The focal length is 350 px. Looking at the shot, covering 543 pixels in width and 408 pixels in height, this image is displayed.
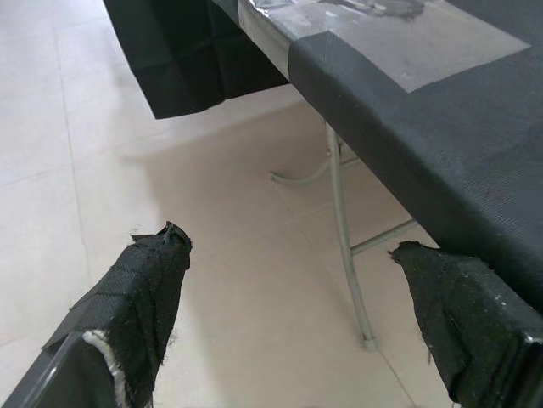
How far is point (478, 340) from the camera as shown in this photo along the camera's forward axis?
0.216ft

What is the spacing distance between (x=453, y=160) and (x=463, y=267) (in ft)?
0.134

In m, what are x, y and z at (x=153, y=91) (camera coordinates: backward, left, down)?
(-0.855, 0.302, -0.293)

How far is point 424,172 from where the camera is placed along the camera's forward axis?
10.4 centimetres

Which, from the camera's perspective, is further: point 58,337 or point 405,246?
point 405,246

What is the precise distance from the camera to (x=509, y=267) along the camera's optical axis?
0.084 meters

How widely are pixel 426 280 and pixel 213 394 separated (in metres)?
0.756

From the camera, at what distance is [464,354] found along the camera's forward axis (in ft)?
0.226

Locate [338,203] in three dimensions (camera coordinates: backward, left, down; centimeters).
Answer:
(-69.9, -12.7, -1.0)

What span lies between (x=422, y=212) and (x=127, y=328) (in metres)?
0.090

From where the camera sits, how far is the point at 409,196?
0.115 metres

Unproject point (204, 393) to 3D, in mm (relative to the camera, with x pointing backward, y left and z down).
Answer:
(-722, 147, 385)

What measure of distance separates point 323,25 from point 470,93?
0.303 feet

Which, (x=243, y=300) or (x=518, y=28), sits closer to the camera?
(x=518, y=28)

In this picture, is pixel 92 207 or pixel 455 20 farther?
pixel 92 207

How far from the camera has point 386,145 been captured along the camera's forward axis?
0.121 metres

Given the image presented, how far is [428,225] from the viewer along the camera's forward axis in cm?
10.8

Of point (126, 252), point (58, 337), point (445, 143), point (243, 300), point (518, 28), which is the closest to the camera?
point (58, 337)

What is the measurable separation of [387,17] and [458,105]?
0.263 feet

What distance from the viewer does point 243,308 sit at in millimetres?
810

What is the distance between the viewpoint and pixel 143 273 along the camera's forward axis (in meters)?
0.072

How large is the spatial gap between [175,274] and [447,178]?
3.12 inches

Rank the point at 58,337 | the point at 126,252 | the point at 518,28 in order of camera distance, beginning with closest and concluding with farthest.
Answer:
the point at 58,337
the point at 126,252
the point at 518,28
